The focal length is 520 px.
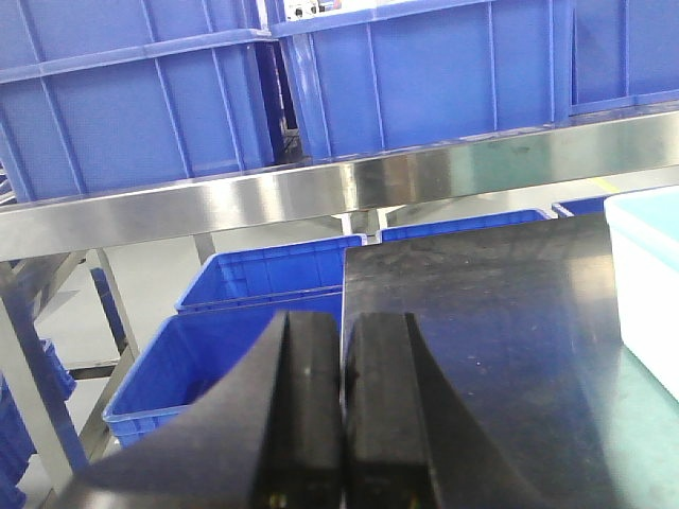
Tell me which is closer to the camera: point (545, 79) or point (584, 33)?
point (545, 79)

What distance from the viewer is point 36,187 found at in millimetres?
638

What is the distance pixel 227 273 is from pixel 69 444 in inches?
29.11

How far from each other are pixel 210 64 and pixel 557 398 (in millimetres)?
487

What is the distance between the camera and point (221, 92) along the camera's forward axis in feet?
2.01

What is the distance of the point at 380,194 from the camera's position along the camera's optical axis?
0.59 meters

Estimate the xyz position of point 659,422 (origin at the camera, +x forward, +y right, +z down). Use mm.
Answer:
(298, 188, 110)

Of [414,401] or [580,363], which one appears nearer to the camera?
[414,401]

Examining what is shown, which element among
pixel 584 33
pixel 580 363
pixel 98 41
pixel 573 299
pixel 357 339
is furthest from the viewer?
pixel 584 33

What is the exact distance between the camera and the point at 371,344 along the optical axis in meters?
0.10

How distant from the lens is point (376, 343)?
0.10m

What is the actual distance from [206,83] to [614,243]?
455 millimetres

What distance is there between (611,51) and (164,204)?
61.8 cm

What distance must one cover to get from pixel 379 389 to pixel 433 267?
45.2 cm

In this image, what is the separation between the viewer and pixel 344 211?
59.6 cm

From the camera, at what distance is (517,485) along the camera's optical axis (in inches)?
2.64

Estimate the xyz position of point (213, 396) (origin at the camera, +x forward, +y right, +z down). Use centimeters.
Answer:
(8.2, -1.8, 2.6)

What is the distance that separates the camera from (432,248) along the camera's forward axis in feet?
1.88

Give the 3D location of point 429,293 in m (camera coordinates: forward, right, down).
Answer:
(0.479, 0.093, 0.058)

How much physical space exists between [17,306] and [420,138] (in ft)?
1.78

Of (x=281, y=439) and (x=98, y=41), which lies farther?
(x=98, y=41)

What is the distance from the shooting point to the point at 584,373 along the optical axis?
346mm

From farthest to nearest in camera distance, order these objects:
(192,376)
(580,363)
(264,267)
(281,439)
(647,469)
(264,267), (192,376), (580,363), (647,469), (281,439)
